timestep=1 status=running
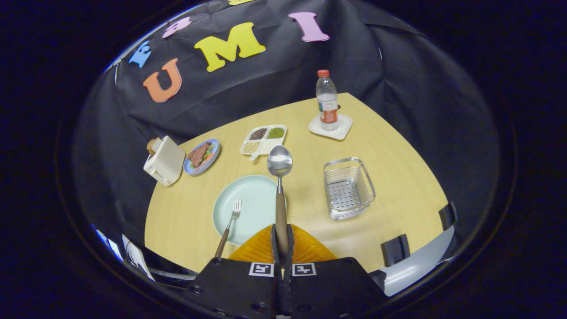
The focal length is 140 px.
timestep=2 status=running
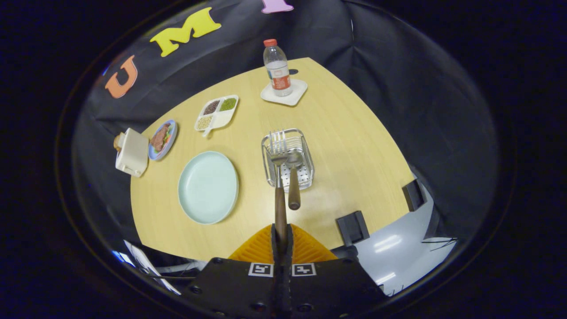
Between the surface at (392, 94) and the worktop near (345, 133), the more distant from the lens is the surface at (392, 94).
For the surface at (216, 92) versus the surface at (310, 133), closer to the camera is the surface at (310, 133).
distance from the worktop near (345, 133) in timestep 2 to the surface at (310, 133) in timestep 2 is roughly 0.090 meters
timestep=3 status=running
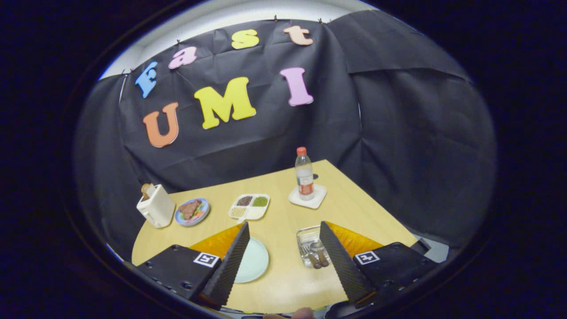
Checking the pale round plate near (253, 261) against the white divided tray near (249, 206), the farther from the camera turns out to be the white divided tray.
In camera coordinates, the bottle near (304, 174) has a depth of 0.488 meters.
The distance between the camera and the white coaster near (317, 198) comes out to 0.531 meters.
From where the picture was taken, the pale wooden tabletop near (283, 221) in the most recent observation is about 0.454 meters away.
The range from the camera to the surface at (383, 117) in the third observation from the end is 0.853 meters.
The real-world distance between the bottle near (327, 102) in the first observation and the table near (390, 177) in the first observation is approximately 0.293 meters.
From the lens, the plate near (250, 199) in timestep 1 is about 0.351 meters away.
